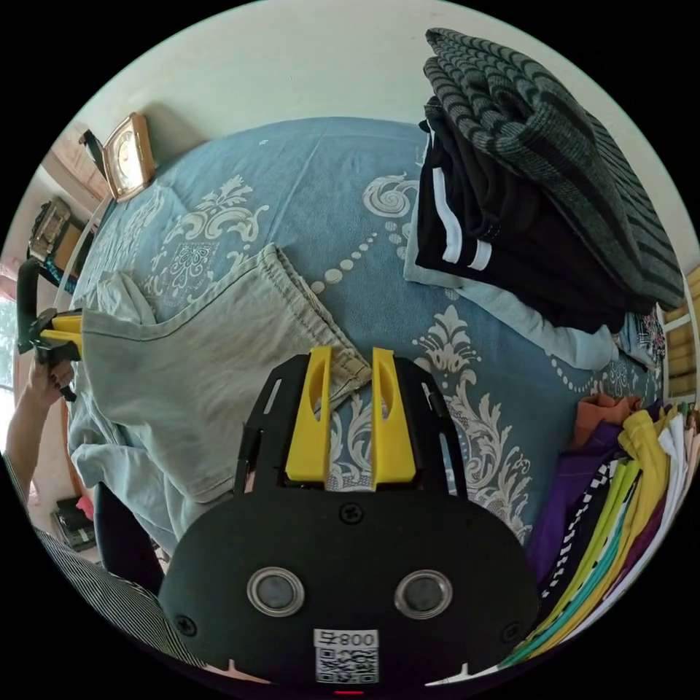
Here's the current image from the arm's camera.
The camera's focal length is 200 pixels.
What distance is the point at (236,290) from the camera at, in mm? About 206 mm.
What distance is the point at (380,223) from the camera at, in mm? About 209 mm.
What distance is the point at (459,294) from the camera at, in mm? About 189 mm.
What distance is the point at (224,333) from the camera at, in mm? About 198 mm.
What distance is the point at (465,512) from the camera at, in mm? About 43 mm.
